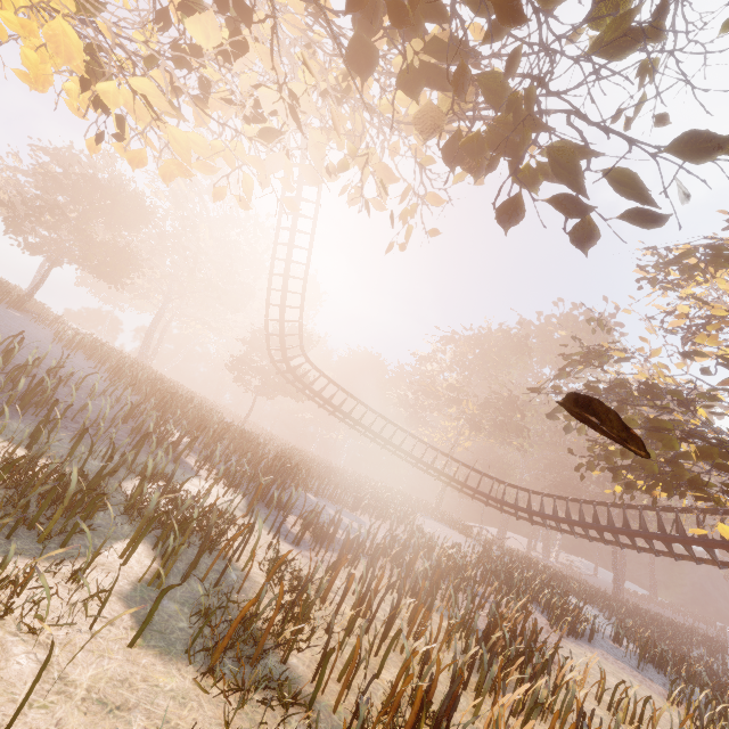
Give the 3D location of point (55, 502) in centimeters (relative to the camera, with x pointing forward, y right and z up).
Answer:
(595, -505, -226)

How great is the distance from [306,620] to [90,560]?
3450 millimetres

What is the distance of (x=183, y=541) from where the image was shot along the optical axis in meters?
6.54

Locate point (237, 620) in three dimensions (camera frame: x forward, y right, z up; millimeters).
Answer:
(4523, -1576, -3173)

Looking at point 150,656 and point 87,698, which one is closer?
point 87,698

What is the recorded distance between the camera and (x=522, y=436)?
139 ft

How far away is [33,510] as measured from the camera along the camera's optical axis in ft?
18.2

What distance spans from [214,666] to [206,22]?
7649 millimetres

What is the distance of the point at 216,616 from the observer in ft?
18.2

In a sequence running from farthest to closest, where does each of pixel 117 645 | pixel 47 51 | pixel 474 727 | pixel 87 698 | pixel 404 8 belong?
pixel 474 727 → pixel 47 51 → pixel 117 645 → pixel 87 698 → pixel 404 8

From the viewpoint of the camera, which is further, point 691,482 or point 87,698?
point 691,482

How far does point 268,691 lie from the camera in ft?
15.2

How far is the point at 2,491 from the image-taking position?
560cm

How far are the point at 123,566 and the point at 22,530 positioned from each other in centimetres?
142

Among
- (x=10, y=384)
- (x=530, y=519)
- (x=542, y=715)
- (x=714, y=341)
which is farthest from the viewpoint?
(x=530, y=519)

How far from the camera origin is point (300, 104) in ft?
16.1

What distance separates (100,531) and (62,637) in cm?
238

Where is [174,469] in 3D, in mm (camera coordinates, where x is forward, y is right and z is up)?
(7535, -3921, -2178)

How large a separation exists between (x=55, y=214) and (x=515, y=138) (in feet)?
104

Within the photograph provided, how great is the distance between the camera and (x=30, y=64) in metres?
4.97

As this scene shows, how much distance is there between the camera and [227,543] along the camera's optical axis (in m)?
6.25

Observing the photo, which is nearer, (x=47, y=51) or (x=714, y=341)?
(x=47, y=51)

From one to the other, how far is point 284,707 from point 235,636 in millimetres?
1314
